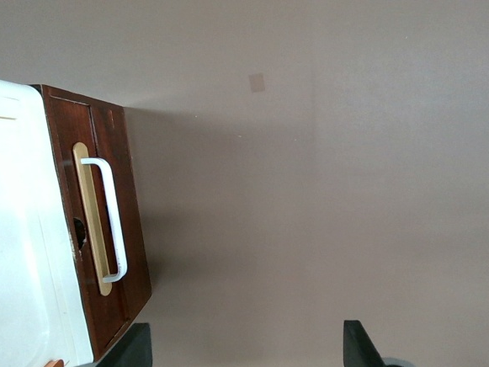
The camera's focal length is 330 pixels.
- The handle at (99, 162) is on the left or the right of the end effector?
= left
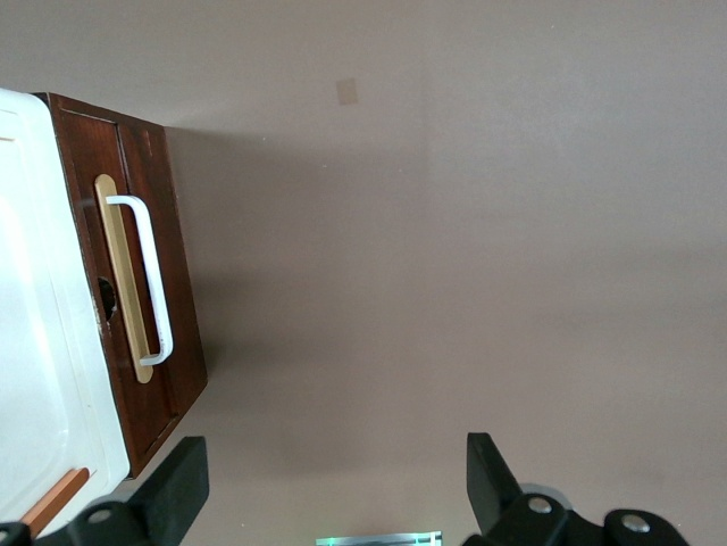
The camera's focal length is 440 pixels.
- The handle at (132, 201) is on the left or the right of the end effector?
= left
